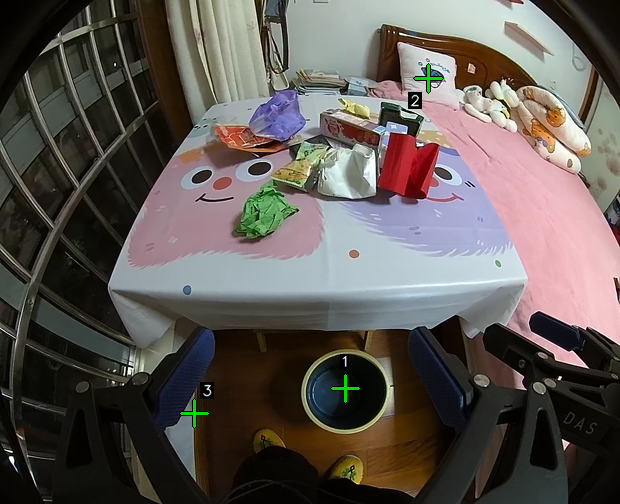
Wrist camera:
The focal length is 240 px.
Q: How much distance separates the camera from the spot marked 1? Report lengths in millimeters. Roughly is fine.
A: The camera is 759 millimetres from the spot marked 1.
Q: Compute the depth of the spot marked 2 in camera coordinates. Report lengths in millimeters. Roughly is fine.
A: Looks like 865 millimetres.
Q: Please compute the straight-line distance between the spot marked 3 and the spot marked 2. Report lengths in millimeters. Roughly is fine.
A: About 1851 millimetres apart.
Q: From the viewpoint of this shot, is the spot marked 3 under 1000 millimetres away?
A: yes
